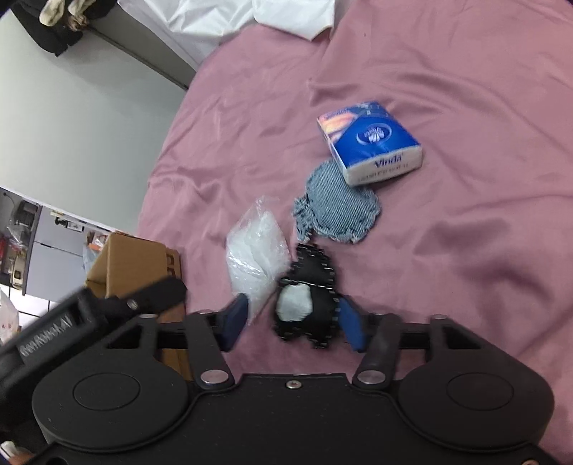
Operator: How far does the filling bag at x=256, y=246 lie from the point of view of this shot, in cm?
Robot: approximately 17.6 centimeters
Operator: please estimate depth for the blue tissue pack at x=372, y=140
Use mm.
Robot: approximately 152 millimeters
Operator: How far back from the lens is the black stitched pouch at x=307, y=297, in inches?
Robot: approximately 6.1 inches
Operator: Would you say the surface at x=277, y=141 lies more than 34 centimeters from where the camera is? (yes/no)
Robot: no
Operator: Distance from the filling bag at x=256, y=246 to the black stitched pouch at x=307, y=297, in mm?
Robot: approximately 49 millimeters
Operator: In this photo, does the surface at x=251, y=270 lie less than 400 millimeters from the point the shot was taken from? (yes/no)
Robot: yes
